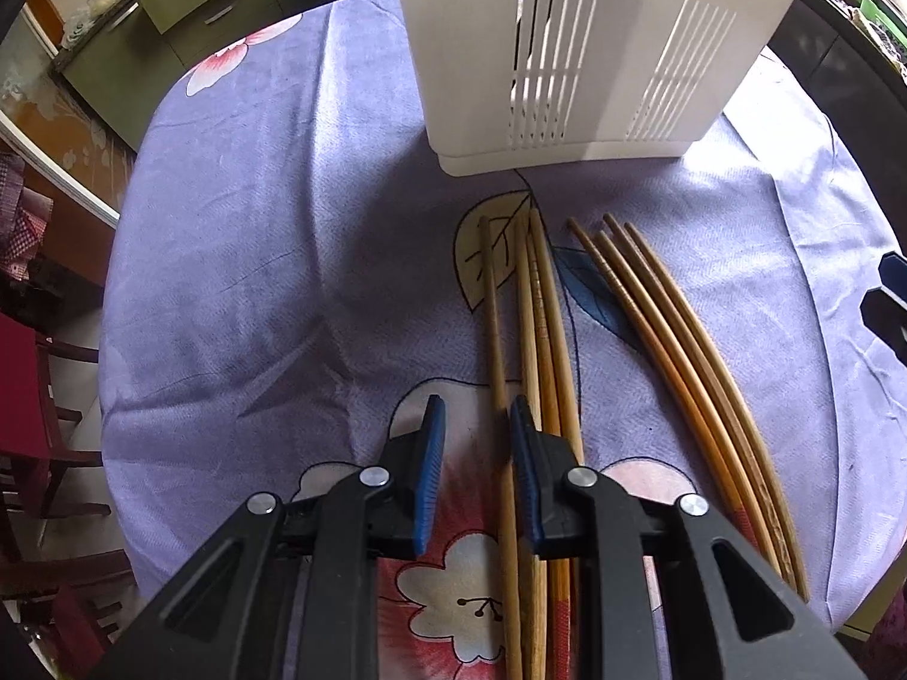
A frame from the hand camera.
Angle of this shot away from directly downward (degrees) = 12
